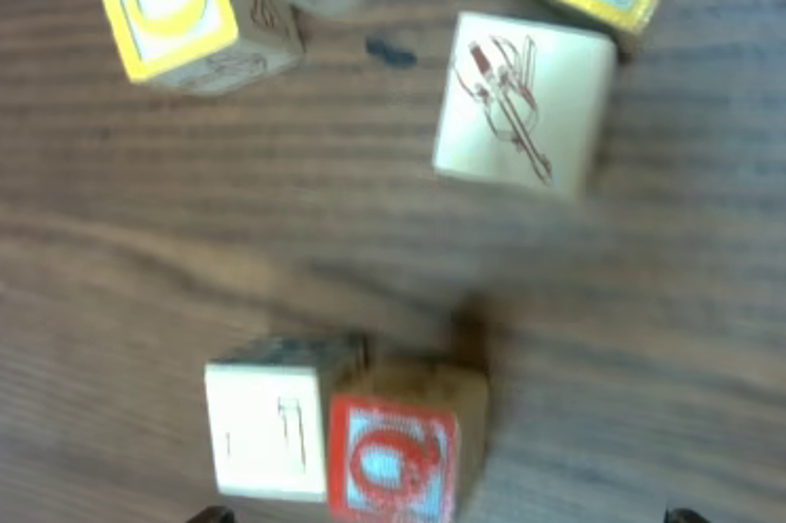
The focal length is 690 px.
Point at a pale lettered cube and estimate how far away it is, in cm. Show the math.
Location: (532, 68)
Endpoints: (509, 185), (539, 23)
Apparent span = √((539 − 509)² + (185 − 23)²) = 165 px
Physical span ≈ 3.0 cm
Depth = focal length × physical span ÷ apparent span = 690 × 3.0 ÷ 165 = 12.5 cm
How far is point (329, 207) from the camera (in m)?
0.175
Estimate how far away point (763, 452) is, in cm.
15.7
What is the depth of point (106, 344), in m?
0.202
